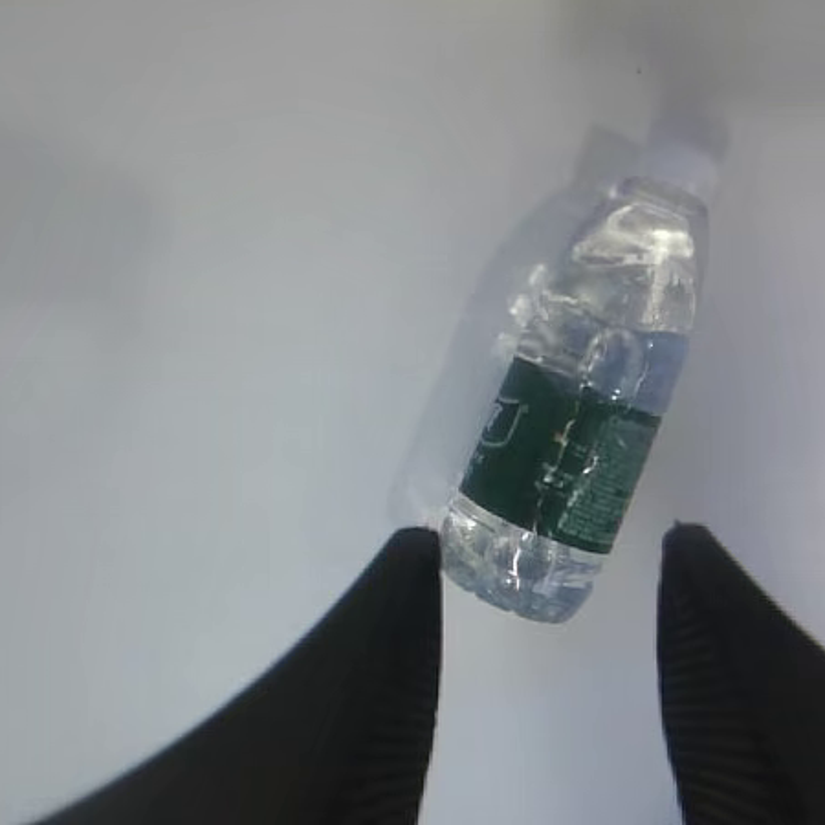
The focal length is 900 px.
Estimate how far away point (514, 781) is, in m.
0.365
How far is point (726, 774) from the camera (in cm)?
8.9
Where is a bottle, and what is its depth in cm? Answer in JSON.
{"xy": [536, 512], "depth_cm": 30.4}
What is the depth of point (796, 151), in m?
0.367
